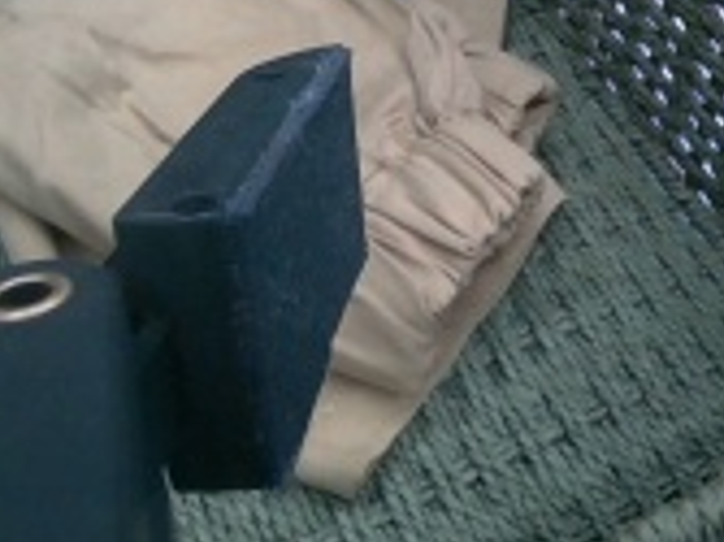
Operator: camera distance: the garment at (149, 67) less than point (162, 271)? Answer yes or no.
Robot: No.
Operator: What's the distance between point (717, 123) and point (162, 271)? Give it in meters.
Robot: 0.22 m.
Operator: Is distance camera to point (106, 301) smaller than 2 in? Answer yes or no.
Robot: No.
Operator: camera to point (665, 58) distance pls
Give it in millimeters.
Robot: 270 mm.
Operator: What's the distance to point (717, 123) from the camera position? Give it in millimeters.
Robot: 259 mm.
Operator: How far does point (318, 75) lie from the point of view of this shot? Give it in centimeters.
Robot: 11 cm.
